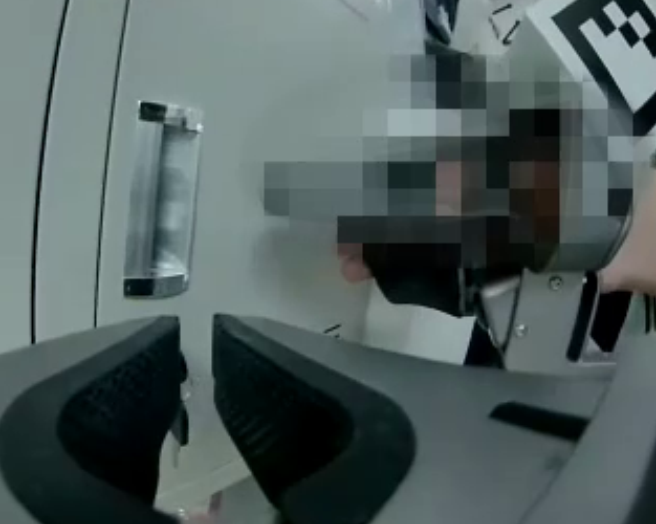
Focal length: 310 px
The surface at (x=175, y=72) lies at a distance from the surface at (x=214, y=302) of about 15 cm.
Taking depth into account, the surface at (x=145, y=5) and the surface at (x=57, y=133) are 9 cm apart.
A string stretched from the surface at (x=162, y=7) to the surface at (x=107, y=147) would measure 9 cm.
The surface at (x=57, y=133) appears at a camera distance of 10 cm.
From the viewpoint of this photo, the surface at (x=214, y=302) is 21 cm away.
